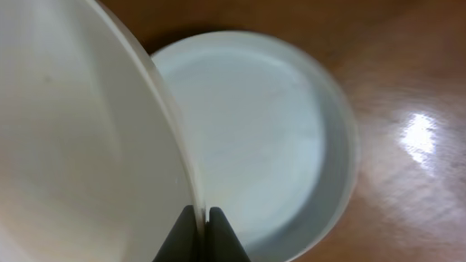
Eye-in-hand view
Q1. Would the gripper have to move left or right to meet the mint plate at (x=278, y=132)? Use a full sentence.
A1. Aligning the TCP with the mint plate at (x=278, y=132) requires a shift to the right.

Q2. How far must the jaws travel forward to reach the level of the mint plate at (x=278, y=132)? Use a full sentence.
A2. The forward offset of the mint plate at (x=278, y=132) from the gripper's fingertips along the gripper's axis is 5.2 inches.

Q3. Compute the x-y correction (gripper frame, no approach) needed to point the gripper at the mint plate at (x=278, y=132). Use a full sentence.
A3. The alignment correction needed for the mint plate at (x=278, y=132) in gripper coordinates is 2.3 inches right and 1.5 inches down.

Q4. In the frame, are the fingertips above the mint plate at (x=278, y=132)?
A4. No.

